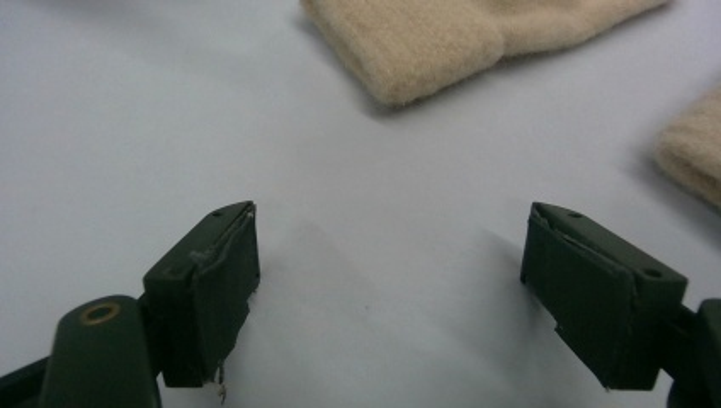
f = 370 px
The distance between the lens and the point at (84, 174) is 12.2 centimeters.
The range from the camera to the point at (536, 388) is 9.4 centimeters.
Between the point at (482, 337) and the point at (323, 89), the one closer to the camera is the point at (482, 337).
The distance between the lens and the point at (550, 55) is 15.4 centimeters.
